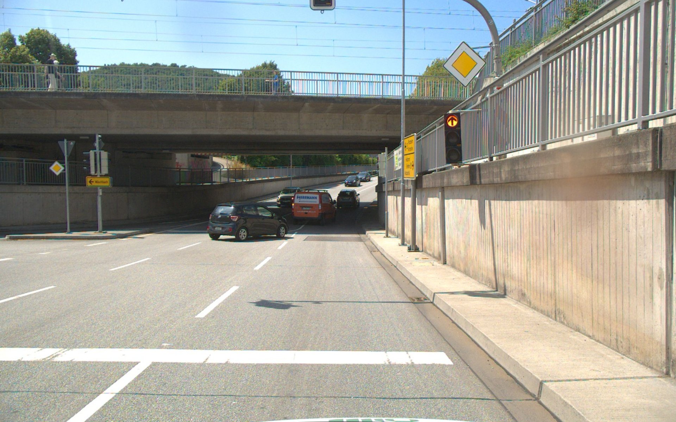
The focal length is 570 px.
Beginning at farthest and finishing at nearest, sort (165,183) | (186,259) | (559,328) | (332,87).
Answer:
(165,183), (332,87), (186,259), (559,328)

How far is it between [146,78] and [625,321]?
86.0ft

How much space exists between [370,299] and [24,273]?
25.6ft

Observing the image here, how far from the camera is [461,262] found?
12199 millimetres

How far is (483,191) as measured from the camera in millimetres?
10218

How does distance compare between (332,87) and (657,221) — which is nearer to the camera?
(657,221)

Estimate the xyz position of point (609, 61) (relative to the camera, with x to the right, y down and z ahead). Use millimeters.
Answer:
(2720, -1429, 5819)

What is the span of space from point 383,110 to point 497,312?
79.9ft

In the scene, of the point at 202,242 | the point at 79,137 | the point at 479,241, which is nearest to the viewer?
the point at 479,241

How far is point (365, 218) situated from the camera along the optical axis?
37754mm

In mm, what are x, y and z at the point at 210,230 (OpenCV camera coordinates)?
(-5146, 863, 22043)

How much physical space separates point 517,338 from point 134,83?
25.5 m

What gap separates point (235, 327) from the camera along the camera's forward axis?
283 inches

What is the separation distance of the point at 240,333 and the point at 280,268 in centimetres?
712

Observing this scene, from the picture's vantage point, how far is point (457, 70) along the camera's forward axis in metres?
10.5

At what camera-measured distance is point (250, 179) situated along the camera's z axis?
62.7 metres

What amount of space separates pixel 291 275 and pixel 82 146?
31.6 metres

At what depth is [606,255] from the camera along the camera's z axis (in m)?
5.74

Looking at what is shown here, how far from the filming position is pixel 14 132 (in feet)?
94.8

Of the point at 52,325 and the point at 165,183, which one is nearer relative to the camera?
the point at 52,325

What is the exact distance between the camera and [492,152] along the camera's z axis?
9.91m

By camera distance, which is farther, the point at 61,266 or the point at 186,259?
the point at 186,259

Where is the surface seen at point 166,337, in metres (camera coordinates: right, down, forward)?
(-2.02, 1.41, 6.48)
